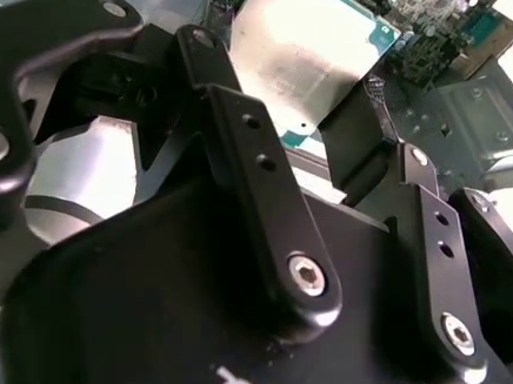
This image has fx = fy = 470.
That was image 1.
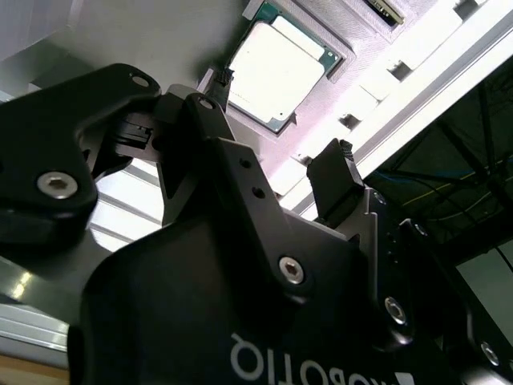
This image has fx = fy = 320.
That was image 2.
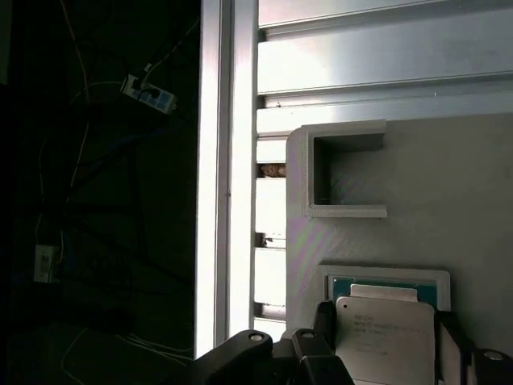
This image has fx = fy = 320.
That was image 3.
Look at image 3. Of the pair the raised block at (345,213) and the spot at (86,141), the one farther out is the spot at (86,141).
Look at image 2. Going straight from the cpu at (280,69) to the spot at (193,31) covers 49 mm.
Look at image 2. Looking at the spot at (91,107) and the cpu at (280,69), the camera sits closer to the spot at (91,107).
